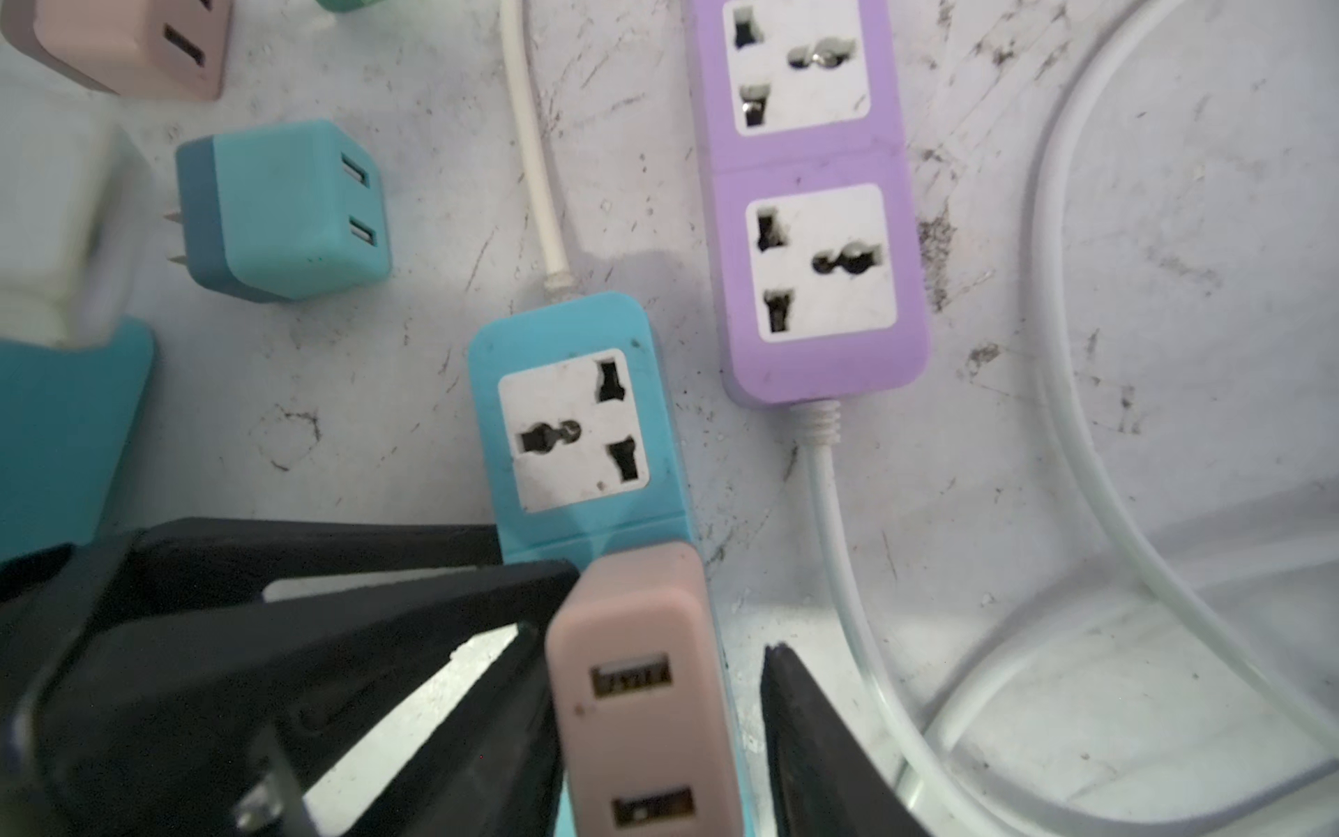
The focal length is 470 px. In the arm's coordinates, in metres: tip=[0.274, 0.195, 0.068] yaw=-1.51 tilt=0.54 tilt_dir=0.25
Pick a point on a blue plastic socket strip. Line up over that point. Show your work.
Blue plastic socket strip: at (566, 319)
Spot straight below the gripper: (655, 674)
Offset right in the picture ≈ -0.025 m
Offset up in the picture ≈ 0.073 m
Picture right, in the arm's axes = (cos(yaw), sin(yaw)) = (cos(-1.51), sin(-1.51)) = (0.061, -0.998)
Picture up, in the arm's axes = (-sin(yaw), cos(yaw)) = (0.998, 0.061)
Move = offset right * picture right + offset up * picture up = -0.025 * (0.061, -0.998) + 0.073 * (0.998, 0.061) = (0.071, 0.029) m
Target = tip + move = (0.274, 0.195) + (0.071, 0.029) = (0.345, 0.224) m
Distance to move = sqrt(0.071^2 + 0.029^2) = 0.077 m
Lined up already (within 0.02 m)? 0.077 >= 0.02, so no
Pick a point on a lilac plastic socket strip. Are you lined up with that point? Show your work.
Lilac plastic socket strip: at (810, 165)
Spot straight below the gripper: (655, 674)
Offset right in the picture ≈ 0.038 m
Offset up in the picture ≈ 0.108 m
Picture right, in the arm's axes = (cos(yaw), sin(yaw)) = (cos(-1.51), sin(-1.51)) = (0.061, -0.998)
Picture up, in the arm's axes = (-sin(yaw), cos(yaw)) = (0.998, 0.061)
Move = offset right * picture right + offset up * picture up = 0.038 * (0.061, -0.998) + 0.108 * (0.998, 0.061) = (0.110, -0.031) m
Target = tip + move = (0.274, 0.195) + (0.110, -0.031) = (0.384, 0.164) m
Distance to move = sqrt(0.110^2 + (-0.031)^2) = 0.114 m
Lined up (within 0.02 m)? 0.114 >= 0.02, so no
